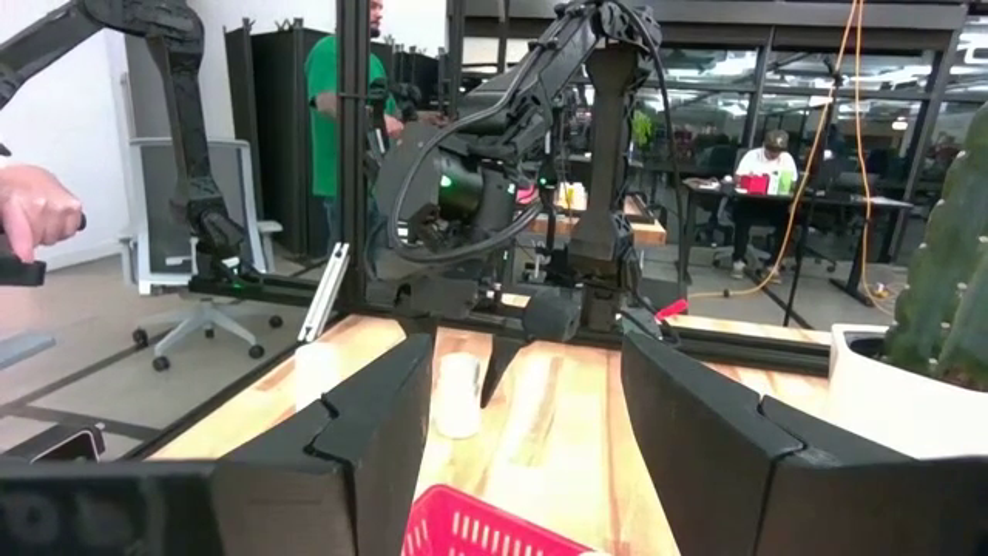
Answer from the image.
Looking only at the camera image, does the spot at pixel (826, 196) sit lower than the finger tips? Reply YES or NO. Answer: NO
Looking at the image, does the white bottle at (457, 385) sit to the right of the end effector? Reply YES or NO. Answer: NO
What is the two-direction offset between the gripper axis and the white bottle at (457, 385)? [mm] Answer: 41 left; 197 down
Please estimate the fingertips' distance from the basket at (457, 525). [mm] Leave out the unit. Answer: 202
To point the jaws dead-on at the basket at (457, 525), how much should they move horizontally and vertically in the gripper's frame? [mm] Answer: 29 left; 166 down
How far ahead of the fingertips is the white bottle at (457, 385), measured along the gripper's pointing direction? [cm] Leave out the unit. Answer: 29.5
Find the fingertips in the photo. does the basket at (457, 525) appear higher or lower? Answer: lower
